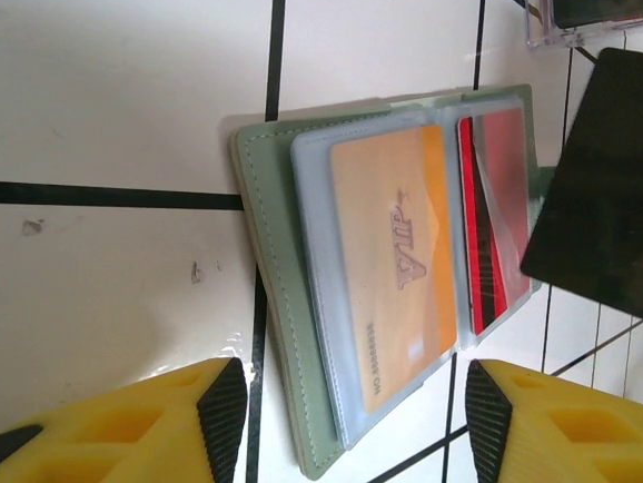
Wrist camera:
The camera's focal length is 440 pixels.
Q1. How far forward of the tool tip is the black card at (619, 183), along the tool axis? Tell me briefly.
A1. I'd say 7.1 centimetres.

Q2. how far is the red card at (502, 216) in front of gripper along the direction its pointing
Tell me briefly.
A2. 10.0 centimetres more.

Q3. Homework: in the wrist camera image, how far above or below the gripper axis is the black card at (619, 183)? Tell me briefly.
A3. Shift 1.7 centimetres up to line up.

Q4. Please report the left/right offset of the red card at (502, 216) from the gripper. Tell me briefly.
A4. Close to 6.3 centimetres right.

